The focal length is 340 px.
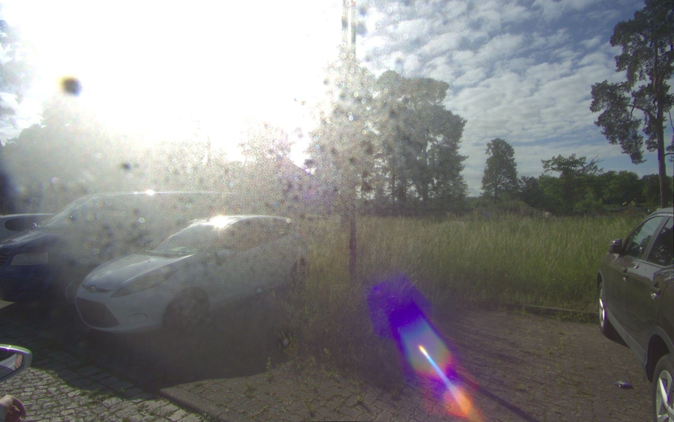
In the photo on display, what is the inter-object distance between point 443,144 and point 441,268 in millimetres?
43838

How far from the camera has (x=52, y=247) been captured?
5.29 m

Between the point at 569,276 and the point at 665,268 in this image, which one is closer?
the point at 665,268

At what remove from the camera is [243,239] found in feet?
20.0

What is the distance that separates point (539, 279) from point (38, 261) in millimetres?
8088

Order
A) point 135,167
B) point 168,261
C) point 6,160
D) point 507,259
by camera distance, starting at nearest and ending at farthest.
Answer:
point 168,261 → point 507,259 → point 6,160 → point 135,167

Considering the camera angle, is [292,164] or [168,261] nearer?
[168,261]

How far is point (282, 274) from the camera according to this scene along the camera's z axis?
6125 millimetres

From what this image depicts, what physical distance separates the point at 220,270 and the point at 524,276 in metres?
5.10

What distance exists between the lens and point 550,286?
5.74 m

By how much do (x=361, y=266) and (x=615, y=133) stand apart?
4430 centimetres

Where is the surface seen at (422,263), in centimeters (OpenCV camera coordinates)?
(133, 69, 535)

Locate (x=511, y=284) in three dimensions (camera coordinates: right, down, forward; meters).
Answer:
(3.10, 1.15, 6.14)

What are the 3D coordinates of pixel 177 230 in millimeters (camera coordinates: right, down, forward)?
(-2731, 214, 5872)

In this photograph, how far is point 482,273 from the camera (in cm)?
646

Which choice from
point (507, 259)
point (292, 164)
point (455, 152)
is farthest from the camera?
point (292, 164)

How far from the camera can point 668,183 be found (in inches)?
1274

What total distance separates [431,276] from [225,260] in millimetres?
3235

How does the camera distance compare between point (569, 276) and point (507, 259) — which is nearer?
point (569, 276)

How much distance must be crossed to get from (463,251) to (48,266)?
7039 mm

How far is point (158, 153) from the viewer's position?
64341 millimetres

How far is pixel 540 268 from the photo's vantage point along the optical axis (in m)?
6.40

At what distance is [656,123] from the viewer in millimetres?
33264
